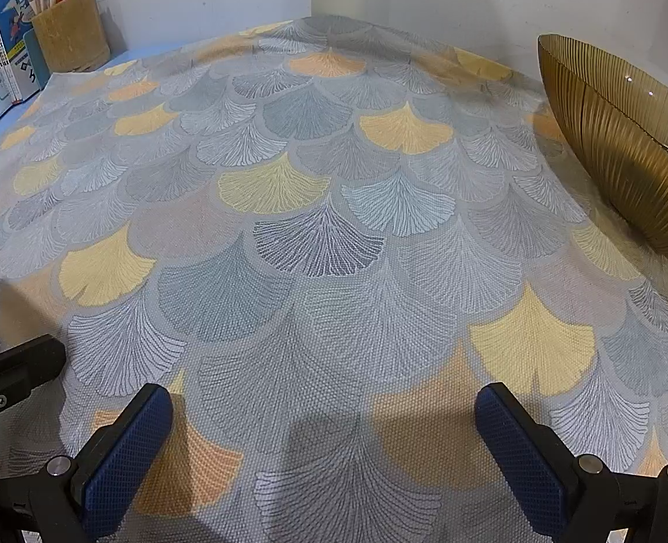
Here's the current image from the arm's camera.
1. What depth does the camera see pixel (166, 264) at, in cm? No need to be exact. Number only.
13
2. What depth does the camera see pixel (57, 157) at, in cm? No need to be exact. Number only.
18
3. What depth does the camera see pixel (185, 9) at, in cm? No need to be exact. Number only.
29
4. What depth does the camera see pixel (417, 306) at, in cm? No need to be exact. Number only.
13
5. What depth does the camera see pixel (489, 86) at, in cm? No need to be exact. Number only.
24
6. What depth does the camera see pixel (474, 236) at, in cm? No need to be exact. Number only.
15
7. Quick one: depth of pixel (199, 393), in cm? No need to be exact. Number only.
11
